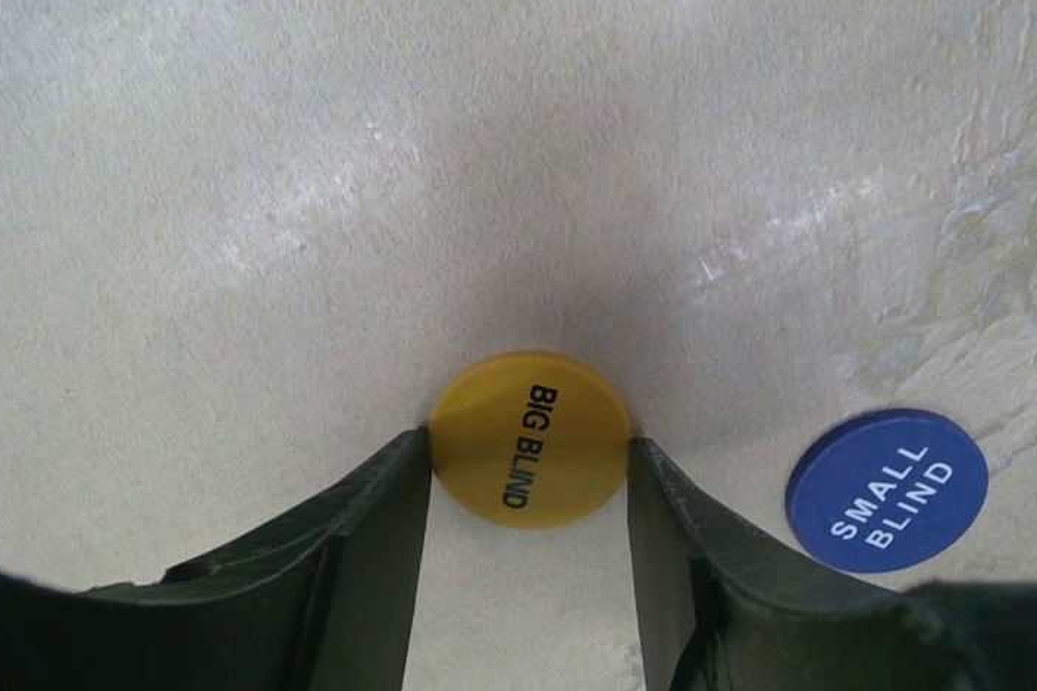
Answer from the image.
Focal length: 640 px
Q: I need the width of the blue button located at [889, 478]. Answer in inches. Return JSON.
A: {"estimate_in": 1.9}
